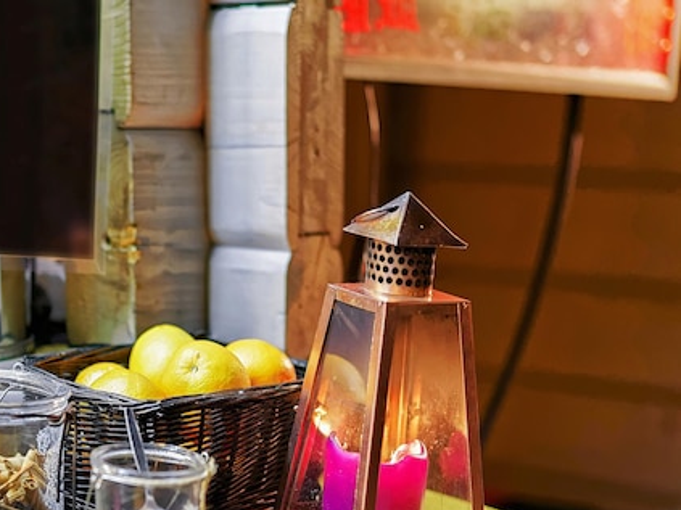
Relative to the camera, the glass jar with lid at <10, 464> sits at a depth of one hundred thirty-four centimetres.
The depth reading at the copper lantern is one hundred thirty-six centimetres.
